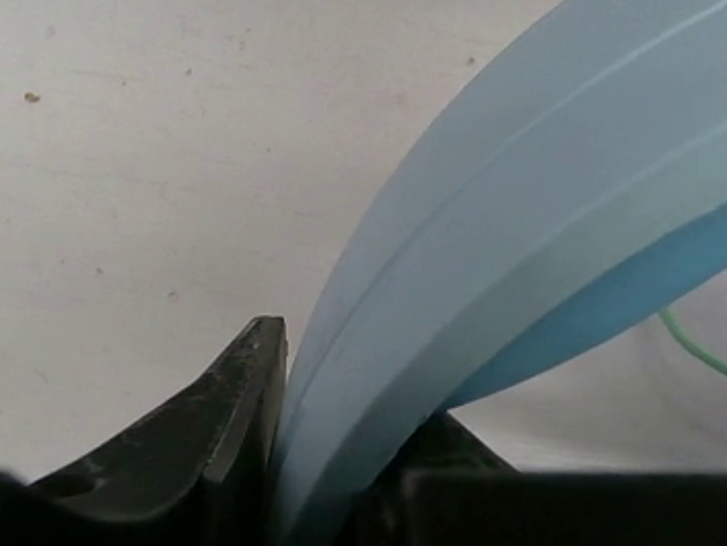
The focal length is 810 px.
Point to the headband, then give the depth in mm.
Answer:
(633, 137), 67 mm

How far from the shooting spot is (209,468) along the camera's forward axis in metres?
0.081

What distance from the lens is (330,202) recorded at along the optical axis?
12.95 inches

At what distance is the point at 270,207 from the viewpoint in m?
0.332

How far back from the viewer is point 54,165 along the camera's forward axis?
34.3 cm

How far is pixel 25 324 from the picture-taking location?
13.82 inches

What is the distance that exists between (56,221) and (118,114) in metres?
0.054

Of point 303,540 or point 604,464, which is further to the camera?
point 604,464

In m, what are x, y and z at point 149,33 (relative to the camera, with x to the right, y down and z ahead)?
(-0.090, -0.100, 0.333)

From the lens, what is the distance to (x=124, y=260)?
34.3 cm

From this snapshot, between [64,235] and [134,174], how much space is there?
0.042 meters

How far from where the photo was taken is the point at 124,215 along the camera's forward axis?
0.341 metres

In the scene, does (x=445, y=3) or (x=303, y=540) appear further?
(x=445, y=3)

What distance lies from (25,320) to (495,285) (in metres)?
0.323

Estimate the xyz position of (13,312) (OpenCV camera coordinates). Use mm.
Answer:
(-153, 17, 351)

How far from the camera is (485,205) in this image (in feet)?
0.245

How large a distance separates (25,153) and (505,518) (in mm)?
352

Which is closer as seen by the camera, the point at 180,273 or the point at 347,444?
the point at 347,444
